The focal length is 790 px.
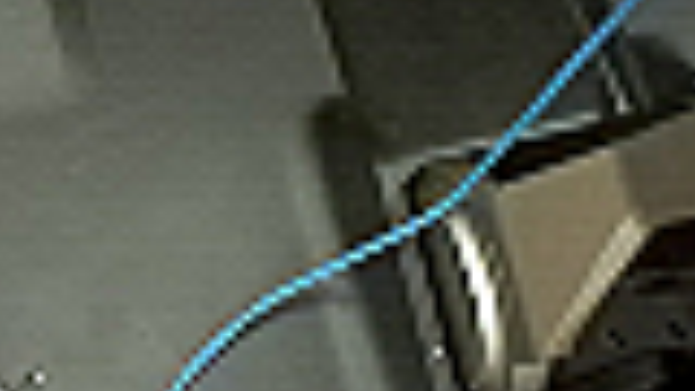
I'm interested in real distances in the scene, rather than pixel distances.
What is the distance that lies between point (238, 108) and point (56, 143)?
8.9 centimetres

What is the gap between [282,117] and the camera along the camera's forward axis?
42.4cm

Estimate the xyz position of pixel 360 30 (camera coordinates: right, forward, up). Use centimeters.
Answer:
(0.9, 48.1, 10.1)

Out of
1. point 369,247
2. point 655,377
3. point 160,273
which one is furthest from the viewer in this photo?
point 655,377

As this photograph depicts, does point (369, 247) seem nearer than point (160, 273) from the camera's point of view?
Yes

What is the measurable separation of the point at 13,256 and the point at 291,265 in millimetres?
127

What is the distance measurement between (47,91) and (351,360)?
202 millimetres

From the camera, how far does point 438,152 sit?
1.506 ft

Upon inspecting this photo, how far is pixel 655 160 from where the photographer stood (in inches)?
9.38

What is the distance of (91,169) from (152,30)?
8.0 cm

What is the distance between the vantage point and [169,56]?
0.427 meters

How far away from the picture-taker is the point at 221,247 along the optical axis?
0.403 meters

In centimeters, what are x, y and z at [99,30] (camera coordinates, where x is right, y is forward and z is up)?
(-12.7, 42.5, 8.6)

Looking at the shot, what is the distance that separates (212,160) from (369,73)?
11.3 cm

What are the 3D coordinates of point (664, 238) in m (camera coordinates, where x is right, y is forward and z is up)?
(0.117, 0.280, -0.016)

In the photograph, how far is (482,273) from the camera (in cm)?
32.9

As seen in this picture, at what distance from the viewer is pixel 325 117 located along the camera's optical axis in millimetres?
425

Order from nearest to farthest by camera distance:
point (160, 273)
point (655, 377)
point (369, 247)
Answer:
point (369, 247) < point (160, 273) < point (655, 377)

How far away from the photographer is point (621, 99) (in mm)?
490

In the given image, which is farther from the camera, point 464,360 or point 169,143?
point 169,143

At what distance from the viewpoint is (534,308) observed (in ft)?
1.007

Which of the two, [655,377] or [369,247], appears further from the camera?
[655,377]

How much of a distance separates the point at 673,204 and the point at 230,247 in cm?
23.1
